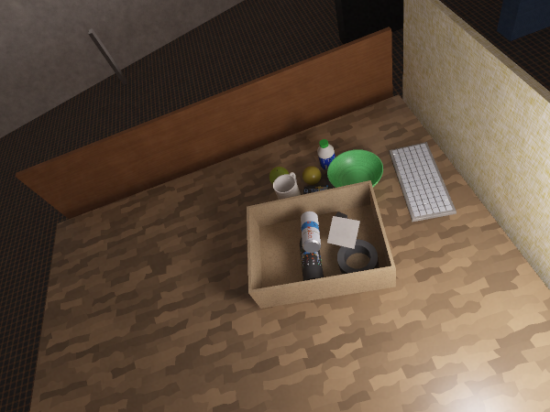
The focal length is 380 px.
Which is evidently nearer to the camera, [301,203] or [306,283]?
[306,283]

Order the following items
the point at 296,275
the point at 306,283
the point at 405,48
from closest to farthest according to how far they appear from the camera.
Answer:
the point at 306,283, the point at 296,275, the point at 405,48

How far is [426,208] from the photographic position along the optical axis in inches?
46.83

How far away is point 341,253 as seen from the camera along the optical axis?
1139 mm

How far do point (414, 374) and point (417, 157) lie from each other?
2.281 feet

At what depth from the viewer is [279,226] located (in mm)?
1308

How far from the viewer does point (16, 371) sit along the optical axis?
2057 mm

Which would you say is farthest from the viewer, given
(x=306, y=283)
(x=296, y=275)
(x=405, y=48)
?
(x=405, y=48)

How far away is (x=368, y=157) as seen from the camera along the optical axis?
1.333 metres

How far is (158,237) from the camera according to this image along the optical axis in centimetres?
142.3

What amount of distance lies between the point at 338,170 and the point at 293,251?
0.339 metres

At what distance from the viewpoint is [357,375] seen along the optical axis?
0.987 m

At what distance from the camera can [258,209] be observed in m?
1.244

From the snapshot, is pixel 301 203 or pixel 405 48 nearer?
pixel 301 203

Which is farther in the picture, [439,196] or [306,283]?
[439,196]

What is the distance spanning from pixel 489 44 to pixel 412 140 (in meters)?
0.475

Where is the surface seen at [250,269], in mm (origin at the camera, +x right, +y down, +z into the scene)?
(-70, 184, 1105)

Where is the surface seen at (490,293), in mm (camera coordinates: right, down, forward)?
(568, 231, 1019)

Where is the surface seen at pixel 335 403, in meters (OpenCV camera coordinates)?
(0.150, 0.495, 0.964)

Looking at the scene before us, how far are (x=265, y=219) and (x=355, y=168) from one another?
371mm

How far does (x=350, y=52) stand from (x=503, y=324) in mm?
1021

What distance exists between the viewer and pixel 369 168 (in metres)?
1.336

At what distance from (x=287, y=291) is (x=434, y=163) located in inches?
25.96
